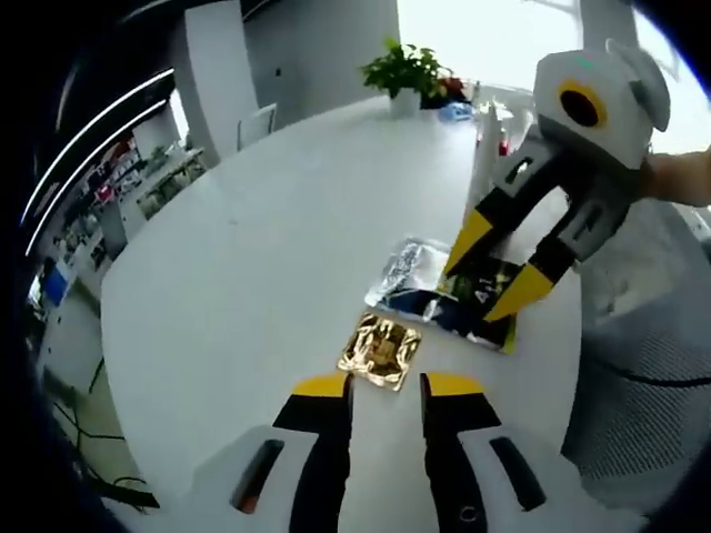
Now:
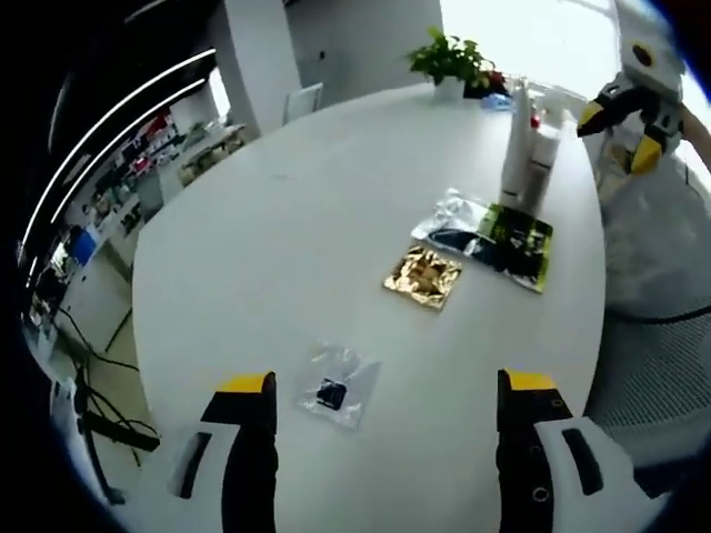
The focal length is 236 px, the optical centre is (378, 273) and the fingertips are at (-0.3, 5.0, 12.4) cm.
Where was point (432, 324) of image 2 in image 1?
[391, 410]
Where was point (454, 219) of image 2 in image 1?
[412, 274]
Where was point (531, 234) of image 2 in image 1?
[499, 281]
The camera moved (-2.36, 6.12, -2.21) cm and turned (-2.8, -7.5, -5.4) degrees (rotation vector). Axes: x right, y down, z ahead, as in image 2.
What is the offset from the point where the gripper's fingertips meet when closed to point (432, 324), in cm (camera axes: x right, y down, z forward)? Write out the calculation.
In image 1: (391, 410)
Lens distortion: too large to triangulate
Depth ≈ 20.1 cm
Right of the camera ≈ 4.8 cm
Down from the camera ≈ 4.5 cm
Offset = (right, down, depth) − fingertips = (4.8, 4.5, 20.1) − (-0.3, 5.0, 12.4) = (5.1, -0.5, 7.7) cm
Would the fingertips close on that exact spot? no
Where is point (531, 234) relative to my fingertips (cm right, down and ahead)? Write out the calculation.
In image 1: (499, 281)
Lens distortion: too large to triangulate
Depth ≈ 24.5 cm
Right of the camera ≈ 19.0 cm
Down from the camera ≈ -4.8 cm
Offset = (right, down, depth) − fingertips = (19.0, -4.8, 24.5) − (-0.3, 5.0, 12.4) = (19.3, -9.8, 12.1) cm
Would the fingertips close on that exact spot? no
